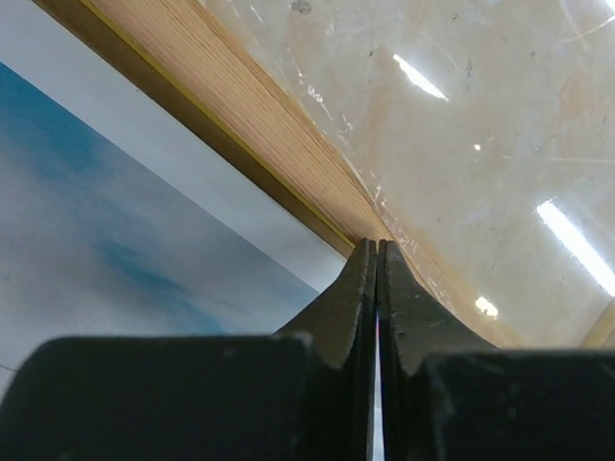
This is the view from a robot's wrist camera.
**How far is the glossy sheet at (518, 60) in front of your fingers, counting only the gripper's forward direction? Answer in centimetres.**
8.3 cm

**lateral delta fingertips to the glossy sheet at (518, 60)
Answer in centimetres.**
5.6 cm to the right

